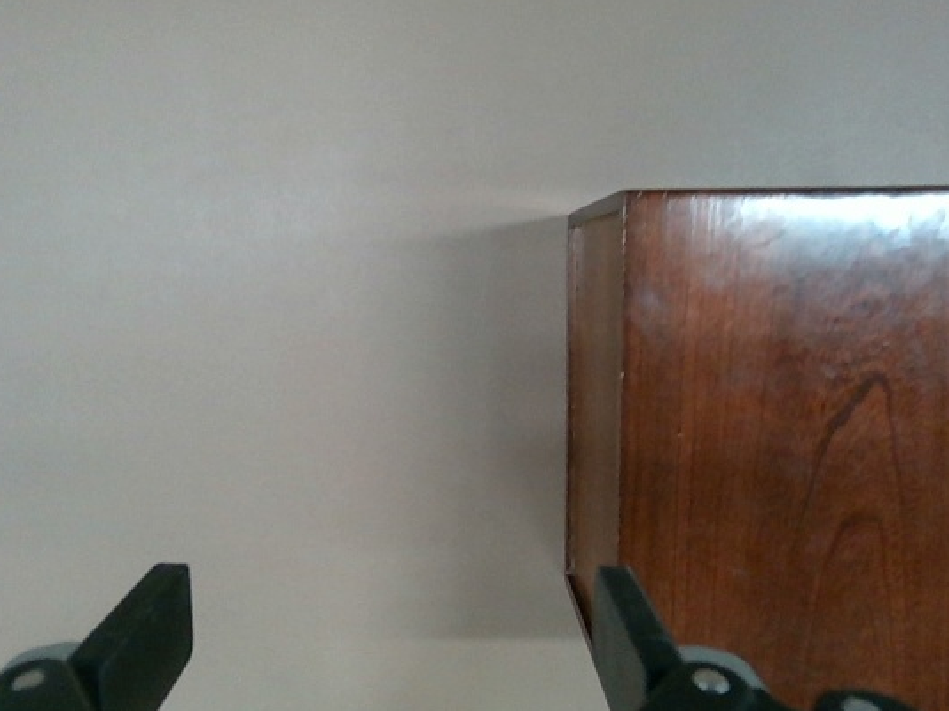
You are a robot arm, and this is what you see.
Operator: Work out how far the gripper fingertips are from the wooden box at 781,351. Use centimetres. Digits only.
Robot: 34.4
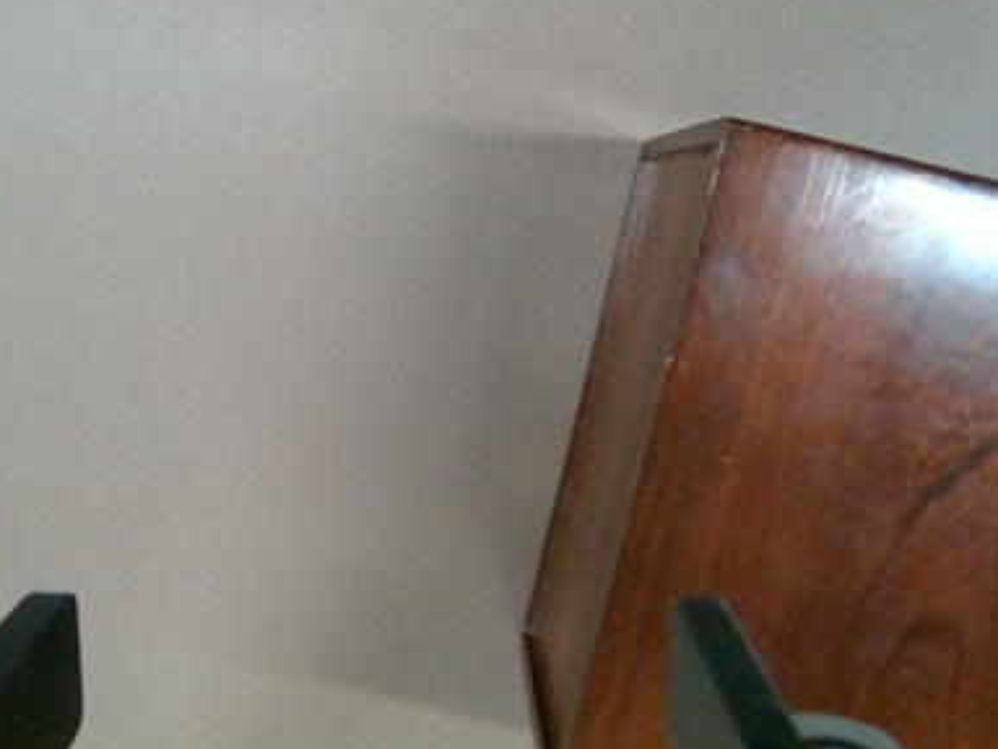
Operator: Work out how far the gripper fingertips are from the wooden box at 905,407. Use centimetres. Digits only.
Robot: 36.8
